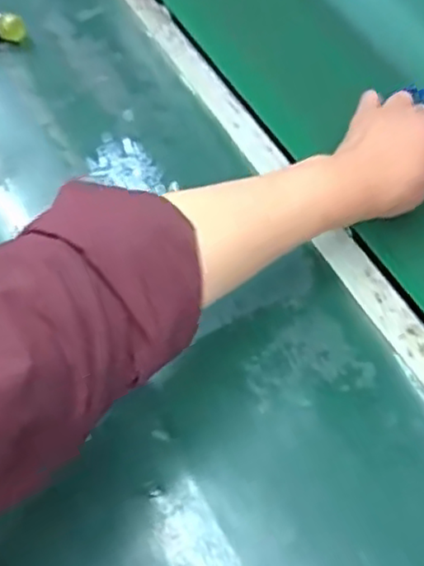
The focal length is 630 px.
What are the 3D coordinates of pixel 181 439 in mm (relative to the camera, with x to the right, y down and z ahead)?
(-21, 112, 442)

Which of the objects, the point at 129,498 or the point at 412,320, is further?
the point at 412,320

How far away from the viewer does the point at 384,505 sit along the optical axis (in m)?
0.403

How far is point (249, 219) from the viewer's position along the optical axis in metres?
0.416

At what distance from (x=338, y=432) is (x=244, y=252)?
0.144 m

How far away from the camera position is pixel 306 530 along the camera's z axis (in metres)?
0.401

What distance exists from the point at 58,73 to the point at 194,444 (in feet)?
1.318

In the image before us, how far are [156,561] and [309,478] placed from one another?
0.117m

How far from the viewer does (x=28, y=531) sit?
40.5 centimetres

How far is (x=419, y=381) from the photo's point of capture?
0.456 metres

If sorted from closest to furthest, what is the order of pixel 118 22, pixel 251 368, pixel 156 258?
1. pixel 156 258
2. pixel 251 368
3. pixel 118 22

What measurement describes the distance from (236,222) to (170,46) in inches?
12.91

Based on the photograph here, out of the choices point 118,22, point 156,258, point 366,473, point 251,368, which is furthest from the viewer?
point 118,22

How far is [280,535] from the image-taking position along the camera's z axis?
0.402 m

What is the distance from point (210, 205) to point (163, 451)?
6.72 inches

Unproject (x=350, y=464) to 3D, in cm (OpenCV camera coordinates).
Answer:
(9.7, 12.8, 42.3)

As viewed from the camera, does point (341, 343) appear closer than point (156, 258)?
No

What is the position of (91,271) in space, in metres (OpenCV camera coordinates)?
(-0.059, -0.003, 0.329)

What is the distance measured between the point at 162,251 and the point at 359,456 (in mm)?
203

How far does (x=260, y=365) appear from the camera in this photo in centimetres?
46.9

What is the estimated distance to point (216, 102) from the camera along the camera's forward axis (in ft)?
2.040

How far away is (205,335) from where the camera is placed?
48.6 centimetres
